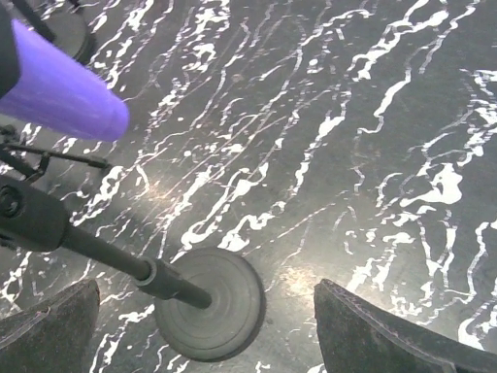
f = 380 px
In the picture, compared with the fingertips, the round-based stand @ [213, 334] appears lower.
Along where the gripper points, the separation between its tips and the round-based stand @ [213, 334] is 7.8 centimetres.
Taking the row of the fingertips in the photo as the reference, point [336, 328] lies below it.
